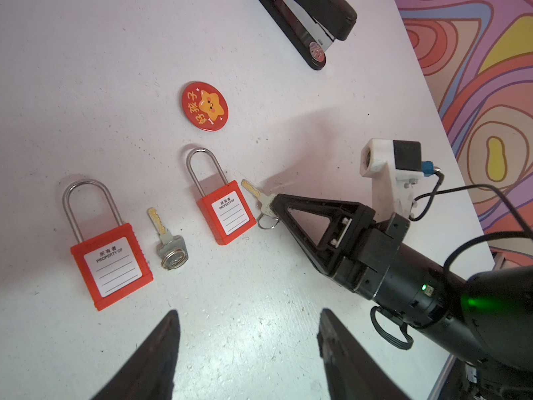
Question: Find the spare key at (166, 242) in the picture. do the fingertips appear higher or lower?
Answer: lower

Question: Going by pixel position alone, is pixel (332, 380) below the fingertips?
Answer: yes

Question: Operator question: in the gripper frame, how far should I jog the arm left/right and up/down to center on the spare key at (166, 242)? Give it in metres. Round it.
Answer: left 0.07 metres and down 0.03 metres

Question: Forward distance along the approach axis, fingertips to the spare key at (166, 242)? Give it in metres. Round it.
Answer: 0.10 metres

